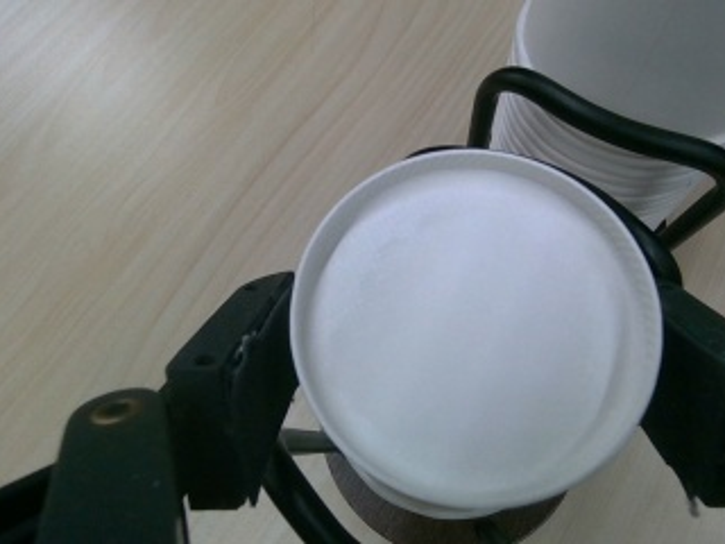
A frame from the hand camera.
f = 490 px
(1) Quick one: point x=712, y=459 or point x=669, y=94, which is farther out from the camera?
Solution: point x=669, y=94
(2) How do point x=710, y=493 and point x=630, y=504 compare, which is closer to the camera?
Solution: point x=710, y=493
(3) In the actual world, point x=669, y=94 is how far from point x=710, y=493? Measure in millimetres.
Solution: approx. 89 millimetres
